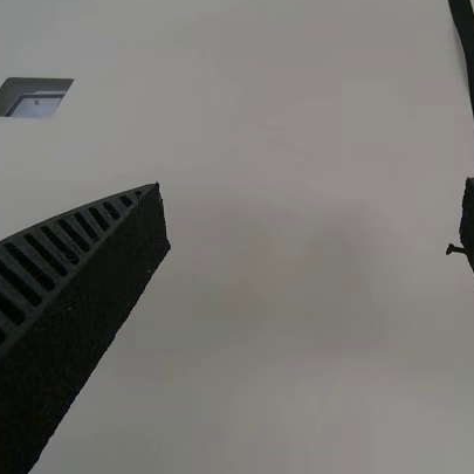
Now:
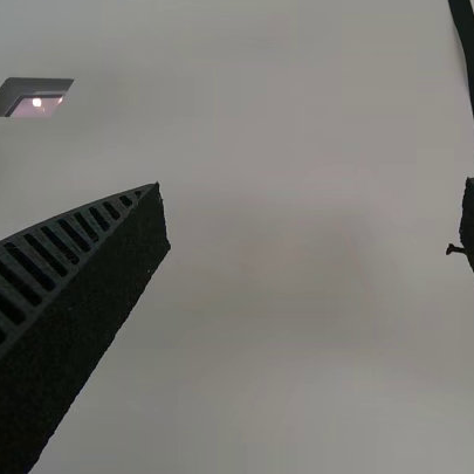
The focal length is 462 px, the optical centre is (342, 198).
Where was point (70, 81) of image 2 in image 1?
[70, 81]
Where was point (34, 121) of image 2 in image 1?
[34, 121]
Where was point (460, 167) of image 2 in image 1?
[460, 168]
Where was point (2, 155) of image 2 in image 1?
[2, 155]
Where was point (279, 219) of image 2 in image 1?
[279, 220]
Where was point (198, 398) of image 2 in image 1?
[198, 399]
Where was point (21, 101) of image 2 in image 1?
[21, 101]
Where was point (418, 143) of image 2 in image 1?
[418, 143]
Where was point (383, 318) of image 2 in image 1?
[383, 319]
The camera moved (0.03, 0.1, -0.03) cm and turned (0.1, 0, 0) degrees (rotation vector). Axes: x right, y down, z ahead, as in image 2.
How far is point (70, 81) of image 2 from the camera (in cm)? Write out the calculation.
In image 1: (70, 81)
Lens distortion: small
Without the rotation = (70, 81) rotated by (-0.1, 0, 0) degrees = (70, 82)
Shift in y = 82 - 81 = 1 px, too small to triangulate
Estimated depth: about 41.9 cm
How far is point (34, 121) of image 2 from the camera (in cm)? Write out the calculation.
In image 1: (34, 121)
Lens distortion: too large to triangulate
Estimated depth: about 38.7 cm
